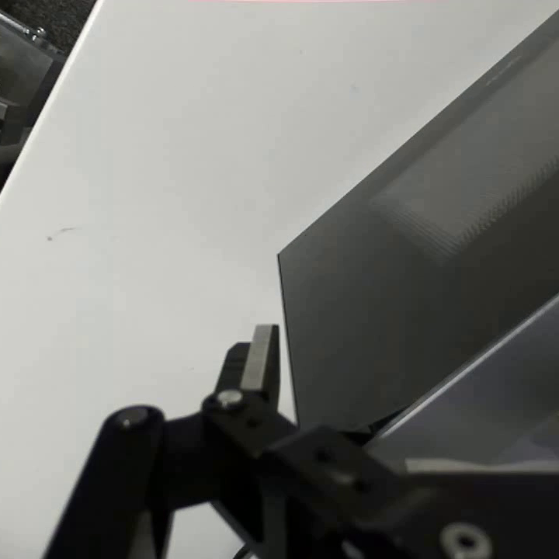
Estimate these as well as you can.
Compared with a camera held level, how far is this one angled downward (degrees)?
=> 73
